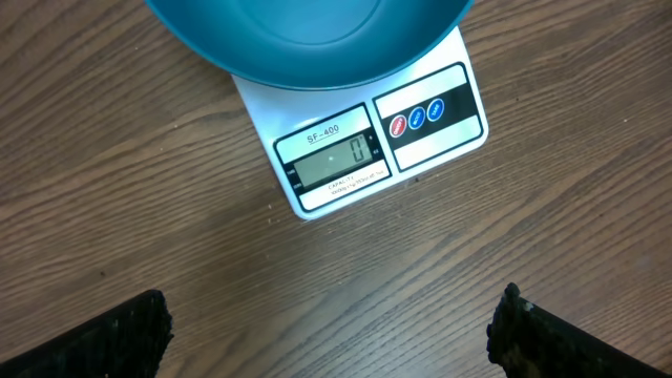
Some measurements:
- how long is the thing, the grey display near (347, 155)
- In real life, the grey display near (347, 155) is about 5.1 centimeters long.
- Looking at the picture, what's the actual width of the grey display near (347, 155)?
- To fit around the grey display near (347, 155), the fingers should spread 1.8 centimeters.
